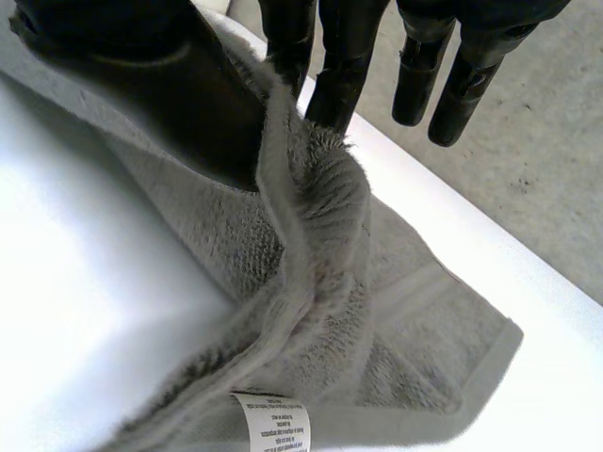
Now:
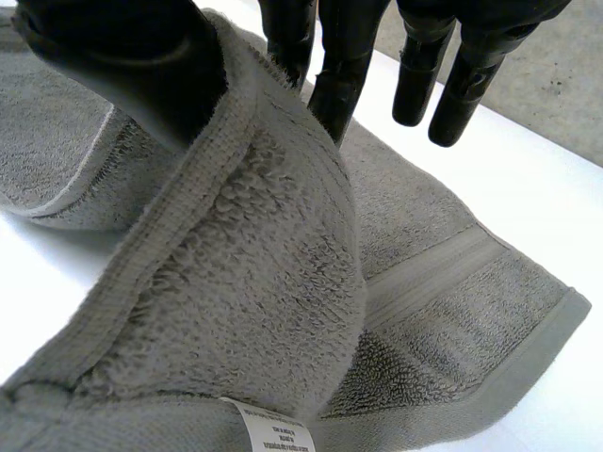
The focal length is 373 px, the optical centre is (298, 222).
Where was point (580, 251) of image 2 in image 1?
[547, 367]
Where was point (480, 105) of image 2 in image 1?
[450, 188]
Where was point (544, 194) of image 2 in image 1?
[510, 295]
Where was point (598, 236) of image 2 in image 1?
[562, 350]
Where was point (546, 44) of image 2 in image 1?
[519, 144]
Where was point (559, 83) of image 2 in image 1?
[526, 183]
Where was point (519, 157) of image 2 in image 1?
[487, 250]
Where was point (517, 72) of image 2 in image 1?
[489, 164]
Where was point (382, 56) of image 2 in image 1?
[362, 120]
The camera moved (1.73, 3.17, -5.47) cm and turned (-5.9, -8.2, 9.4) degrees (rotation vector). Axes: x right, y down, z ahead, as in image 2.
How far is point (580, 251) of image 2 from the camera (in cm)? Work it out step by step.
Match in image 1: (547, 367)
Lens distortion: small
Corrected for the turn = (547, 367) rotated by (5.9, 8.2, -9.4) degrees = (643, 289)
Disparity in x = 643 - 580 = 63 px
Pixels from centre = 643 - 298 = 345 px
Depth = (focal length * move right - pixels from centre * move ahead) / disparity = (373 * 1.73 - 345 * (-5.47)) / 63 = (645.29 - (-1887.15)) / 63 = 2532.44 / 63 = 40.2 cm
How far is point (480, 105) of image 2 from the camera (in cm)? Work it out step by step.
Match in image 1: (450, 188)
Lens distortion: small
Corrected for the turn = (450, 188) rotated by (5.9, 8.2, -9.4) degrees = (508, 113)
Disparity in x = 508 - 480 = 28 px
Pixels from centre = 508 - 298 = 210 px
Depth = (focal length * move right - pixels from centre * move ahead) / disparity = (373 * 1.73 - 210 * (-5.47)) / 28 = (645.29 - (-1148.7)) / 28 = 1793.99 / 28 = 64.1 cm
